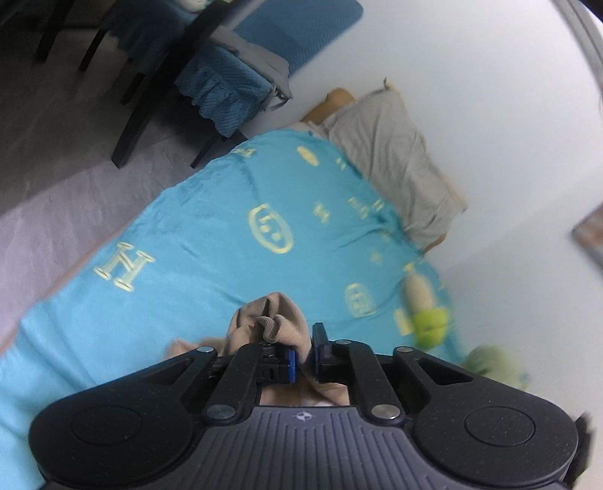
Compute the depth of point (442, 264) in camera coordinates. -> 142.4 cm
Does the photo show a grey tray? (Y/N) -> N
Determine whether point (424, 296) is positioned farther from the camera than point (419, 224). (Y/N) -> N
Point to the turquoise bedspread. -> (225, 234)
